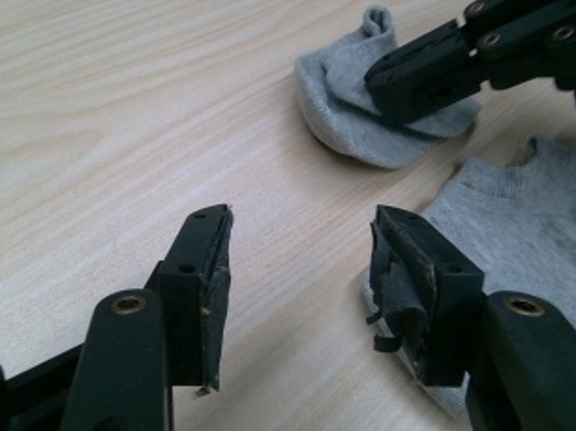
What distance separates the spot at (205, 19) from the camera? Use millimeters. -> 224 mm
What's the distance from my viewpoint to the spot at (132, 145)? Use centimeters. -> 16.8 cm
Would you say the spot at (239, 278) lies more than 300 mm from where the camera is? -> nope
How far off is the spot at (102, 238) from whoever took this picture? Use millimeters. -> 144 mm
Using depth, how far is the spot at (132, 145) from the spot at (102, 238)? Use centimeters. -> 4.5 cm
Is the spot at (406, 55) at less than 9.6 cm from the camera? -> nope
